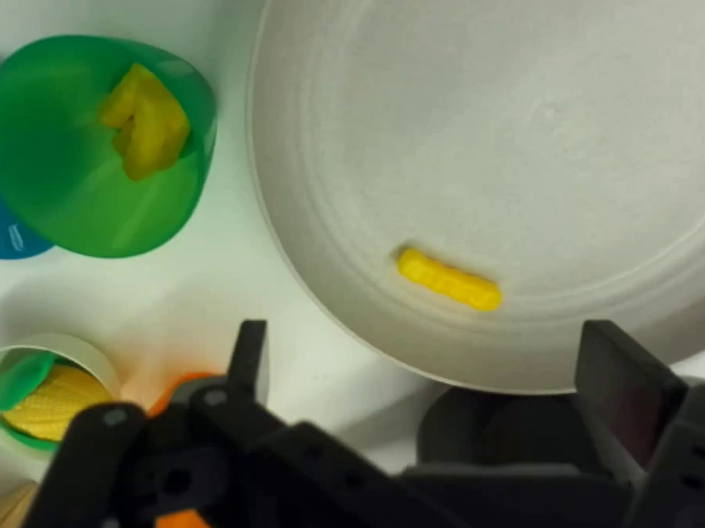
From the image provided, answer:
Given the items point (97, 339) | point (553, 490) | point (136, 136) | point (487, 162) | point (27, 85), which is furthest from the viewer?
point (97, 339)

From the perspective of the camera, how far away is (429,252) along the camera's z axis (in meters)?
0.282

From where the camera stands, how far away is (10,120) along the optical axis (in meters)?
0.195

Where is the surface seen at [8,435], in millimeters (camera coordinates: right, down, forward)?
(-181, 90, 290)

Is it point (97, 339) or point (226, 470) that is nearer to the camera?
point (226, 470)

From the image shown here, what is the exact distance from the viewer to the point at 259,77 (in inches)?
8.75

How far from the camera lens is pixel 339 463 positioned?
0.089 m

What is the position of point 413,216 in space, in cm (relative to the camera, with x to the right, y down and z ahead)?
(2.8, -2.2, 27.4)

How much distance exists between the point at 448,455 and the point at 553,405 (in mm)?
58

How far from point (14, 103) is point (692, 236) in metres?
0.289

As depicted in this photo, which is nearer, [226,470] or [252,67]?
[226,470]

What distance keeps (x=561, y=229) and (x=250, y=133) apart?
151 millimetres

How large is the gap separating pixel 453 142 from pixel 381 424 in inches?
6.55

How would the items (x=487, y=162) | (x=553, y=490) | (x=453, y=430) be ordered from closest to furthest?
1. (x=553, y=490)
2. (x=487, y=162)
3. (x=453, y=430)

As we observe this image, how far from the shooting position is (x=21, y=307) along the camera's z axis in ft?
1.007

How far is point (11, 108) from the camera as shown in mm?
193

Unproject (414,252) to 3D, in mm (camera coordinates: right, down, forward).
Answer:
(29, -5, 277)

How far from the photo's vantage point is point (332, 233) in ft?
0.890

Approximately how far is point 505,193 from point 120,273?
0.198 meters

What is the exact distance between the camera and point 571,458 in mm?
263

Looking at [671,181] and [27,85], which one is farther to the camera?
[671,181]

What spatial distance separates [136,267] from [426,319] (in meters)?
0.152

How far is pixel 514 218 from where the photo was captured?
27.4 cm
